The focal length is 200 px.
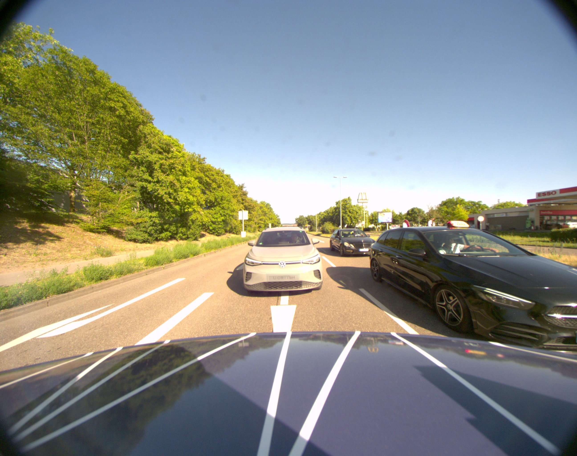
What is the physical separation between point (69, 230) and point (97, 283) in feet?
32.9

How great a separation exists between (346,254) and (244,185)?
38677mm

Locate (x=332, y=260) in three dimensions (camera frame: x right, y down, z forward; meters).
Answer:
(2.18, 1.53, 10.33)

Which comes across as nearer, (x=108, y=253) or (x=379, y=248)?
(x=379, y=248)

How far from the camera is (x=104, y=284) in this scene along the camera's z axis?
6.14 metres

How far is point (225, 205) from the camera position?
2853cm

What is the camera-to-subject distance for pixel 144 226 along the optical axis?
46.6 feet

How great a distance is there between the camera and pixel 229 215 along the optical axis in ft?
96.9

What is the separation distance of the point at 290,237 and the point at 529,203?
50850 millimetres

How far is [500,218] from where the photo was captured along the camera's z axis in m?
40.2

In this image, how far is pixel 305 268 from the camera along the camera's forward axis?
4.66m

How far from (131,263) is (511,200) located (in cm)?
9863

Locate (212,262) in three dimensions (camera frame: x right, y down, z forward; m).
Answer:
(-4.11, 1.73, 10.85)

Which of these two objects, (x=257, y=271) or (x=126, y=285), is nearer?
(x=257, y=271)

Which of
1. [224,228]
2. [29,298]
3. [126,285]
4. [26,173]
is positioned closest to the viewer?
[29,298]

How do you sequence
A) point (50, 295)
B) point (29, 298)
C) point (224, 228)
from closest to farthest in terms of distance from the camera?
point (29, 298) < point (50, 295) < point (224, 228)

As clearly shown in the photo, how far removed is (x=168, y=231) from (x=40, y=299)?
13.5 metres

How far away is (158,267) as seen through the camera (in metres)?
8.50

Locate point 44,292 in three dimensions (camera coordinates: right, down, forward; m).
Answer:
(-5.62, 1.43, 4.65)

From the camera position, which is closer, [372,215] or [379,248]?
[379,248]

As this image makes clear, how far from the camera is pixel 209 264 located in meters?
10.5

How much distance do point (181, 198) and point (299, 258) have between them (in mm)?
13945

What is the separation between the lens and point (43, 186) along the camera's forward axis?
11.1m
